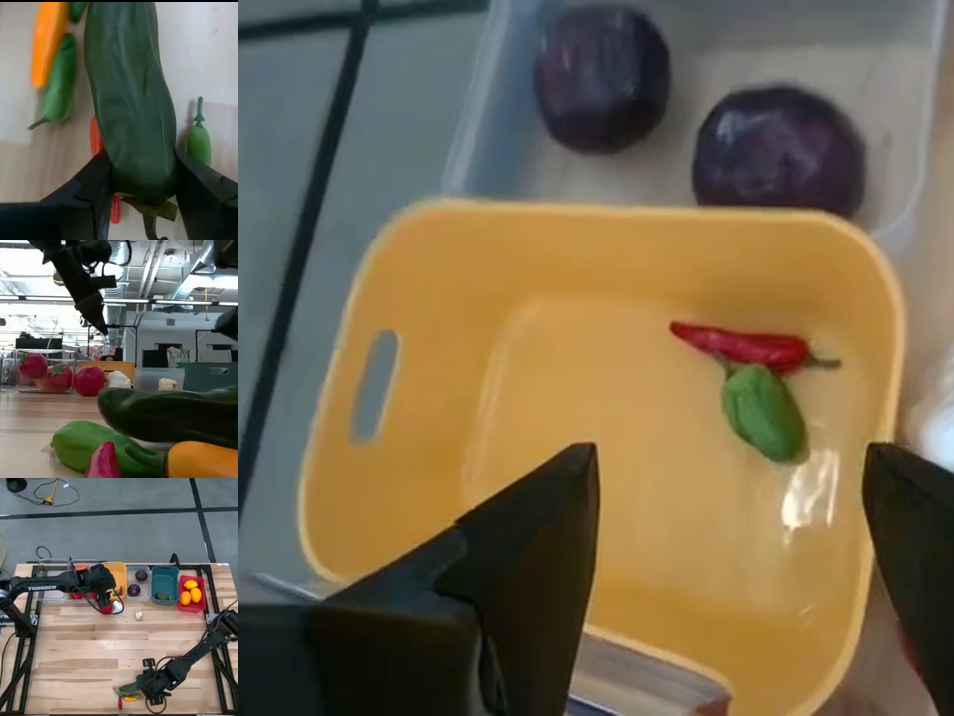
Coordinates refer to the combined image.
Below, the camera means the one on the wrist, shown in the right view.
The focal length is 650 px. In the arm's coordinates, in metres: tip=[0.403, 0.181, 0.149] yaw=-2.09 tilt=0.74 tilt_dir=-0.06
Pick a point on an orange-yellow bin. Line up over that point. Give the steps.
Orange-yellow bin: pixel (527, 378)
Going straight down, the gripper lands at: (848, 523)
Offset right in the picture ≈ -0.141 m
Offset up in the picture ≈ 0.070 m
Picture right, in the arm's axes = (cos(yaw), sin(yaw)) = (cos(-2.09), sin(-2.09)) = (-0.496, -0.868)
Picture up, in the arm's axes = (-sin(yaw), cos(yaw)) = (0.868, -0.496)
Move = offset right × picture right + offset up × picture up = -0.141 × (-0.496, -0.868) + 0.070 × (0.868, -0.496) = (0.131, 0.088) m
New position = tip + move = (0.403, 0.181) + (0.131, 0.088) = (0.534, 0.269) m
Length of the move = √(0.131² + 0.088²) = 0.158 m
Lined up to begin with (within 0.02 m)? 0.158 ≥ 0.02, so no
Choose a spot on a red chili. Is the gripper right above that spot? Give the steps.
Red chili: pixel (741, 343)
Going straight down, the gripper lands at: (848, 523)
Offset right in the picture ≈ -0.033 m
Offset up in the picture ≈ 0.071 m
Picture right, in the arm's axes = (cos(yaw), sin(yaw)) = (cos(-2.09), sin(-2.09)) = (-0.496, -0.868)
Picture up, in the arm's axes = (-sin(yaw), cos(yaw)) = (0.868, -0.496)
Move = offset right × picture right + offset up × picture up = -0.033 × (-0.496, -0.868) + 0.071 × (0.868, -0.496) = (0.078, -0.007) m
New position = tip + move = (0.403, 0.181) + (0.078, -0.007) = (0.481, 0.174) m
Length of the move = √(0.078² + (-0.007)²) = 0.078 m
Lined up (within 0.02 m)? 0.078 ≥ 0.02, so no
